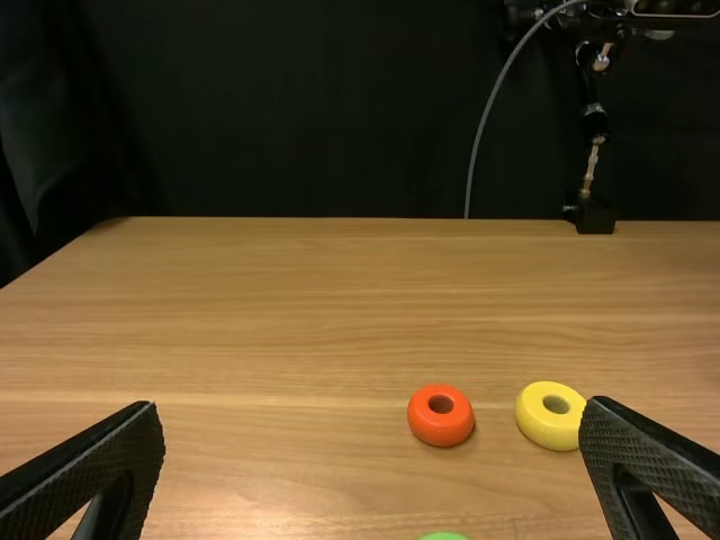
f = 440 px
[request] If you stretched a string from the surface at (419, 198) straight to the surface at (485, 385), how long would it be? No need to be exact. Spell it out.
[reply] forty-one centimetres
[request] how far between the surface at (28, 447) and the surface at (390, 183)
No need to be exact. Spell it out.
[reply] fifty-four centimetres
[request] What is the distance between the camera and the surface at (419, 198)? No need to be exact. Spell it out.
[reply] sixty-nine centimetres
